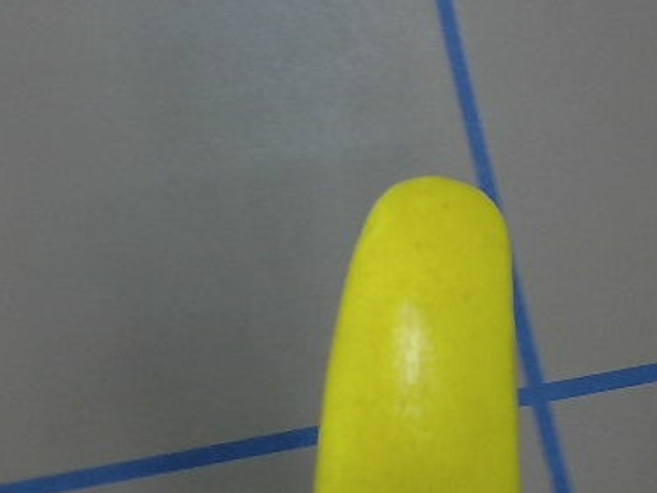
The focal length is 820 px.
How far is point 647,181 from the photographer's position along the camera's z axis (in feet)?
1.545

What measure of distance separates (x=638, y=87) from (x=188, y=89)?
270 millimetres

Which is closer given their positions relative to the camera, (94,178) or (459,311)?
(459,311)

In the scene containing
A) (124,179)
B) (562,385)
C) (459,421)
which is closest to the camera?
(459,421)

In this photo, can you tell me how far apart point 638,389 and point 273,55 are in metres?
0.286

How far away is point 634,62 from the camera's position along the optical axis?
48.2 centimetres

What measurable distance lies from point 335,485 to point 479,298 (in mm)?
44

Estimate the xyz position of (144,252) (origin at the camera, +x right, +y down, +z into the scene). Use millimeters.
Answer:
(-108, 3, 480)

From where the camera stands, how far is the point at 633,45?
19.06 inches

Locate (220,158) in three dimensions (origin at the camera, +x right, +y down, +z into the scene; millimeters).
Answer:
(-64, -52, 486)

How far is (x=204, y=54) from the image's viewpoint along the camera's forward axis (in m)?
0.497

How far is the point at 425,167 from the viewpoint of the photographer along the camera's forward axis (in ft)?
1.572

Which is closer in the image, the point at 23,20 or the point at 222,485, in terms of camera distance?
the point at 222,485

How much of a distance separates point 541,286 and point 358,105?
150mm

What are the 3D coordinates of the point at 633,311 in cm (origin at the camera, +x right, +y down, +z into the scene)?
(17.1, 3.6, 46.0)

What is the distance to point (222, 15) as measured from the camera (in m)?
0.500

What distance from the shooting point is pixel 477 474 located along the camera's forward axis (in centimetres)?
14.1

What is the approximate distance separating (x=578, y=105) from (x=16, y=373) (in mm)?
361

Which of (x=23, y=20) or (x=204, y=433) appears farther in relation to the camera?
(x=23, y=20)

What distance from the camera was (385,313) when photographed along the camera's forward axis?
0.155 meters

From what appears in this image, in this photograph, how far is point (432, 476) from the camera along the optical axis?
0.457ft

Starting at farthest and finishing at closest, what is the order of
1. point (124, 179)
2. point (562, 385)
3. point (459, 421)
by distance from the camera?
point (124, 179) > point (562, 385) > point (459, 421)

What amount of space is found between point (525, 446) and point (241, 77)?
0.883ft
